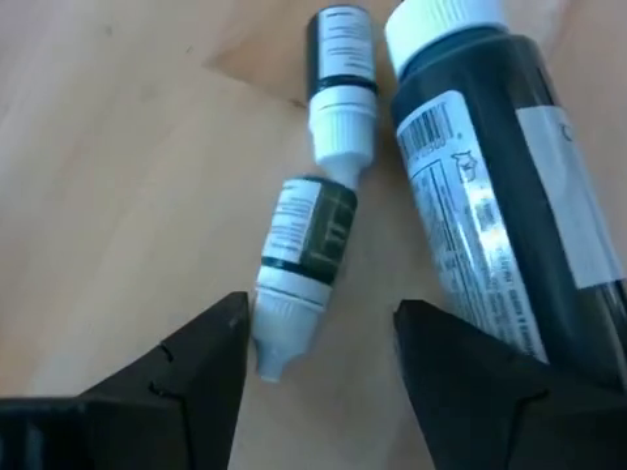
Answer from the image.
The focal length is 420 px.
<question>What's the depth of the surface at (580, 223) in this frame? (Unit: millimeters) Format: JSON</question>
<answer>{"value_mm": 76}</answer>
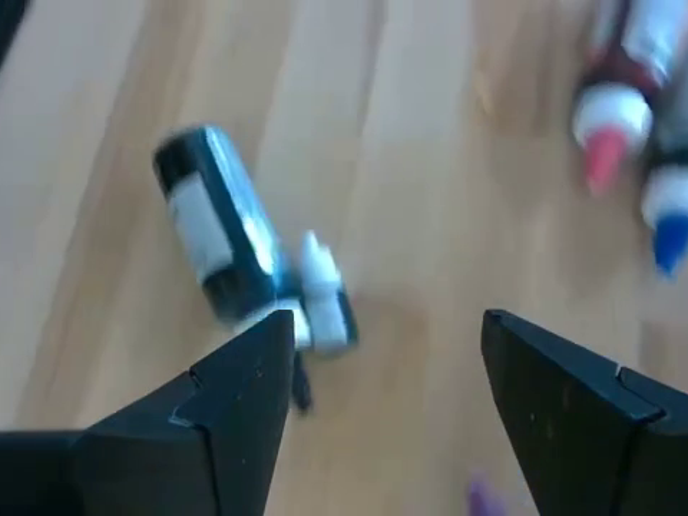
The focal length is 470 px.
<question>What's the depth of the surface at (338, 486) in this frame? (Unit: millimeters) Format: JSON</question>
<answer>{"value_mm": 180}</answer>
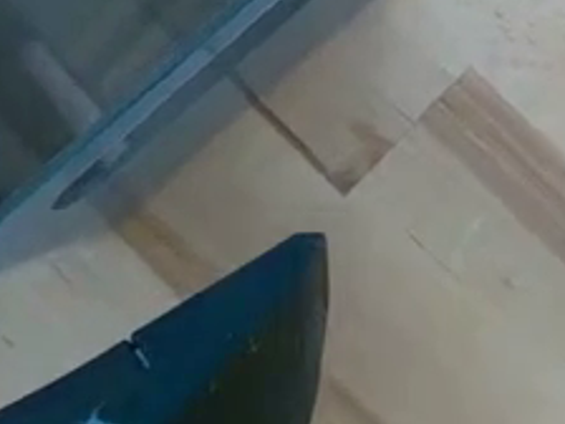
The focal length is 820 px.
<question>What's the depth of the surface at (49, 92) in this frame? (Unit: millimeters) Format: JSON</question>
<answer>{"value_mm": 213}</answer>
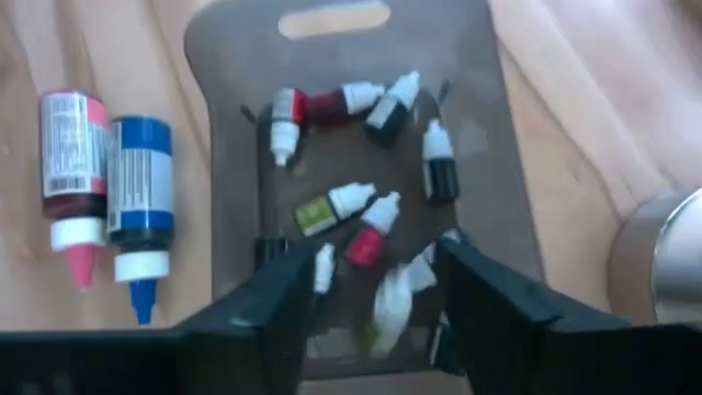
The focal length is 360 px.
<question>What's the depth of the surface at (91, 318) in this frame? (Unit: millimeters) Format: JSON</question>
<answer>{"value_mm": 217}</answer>
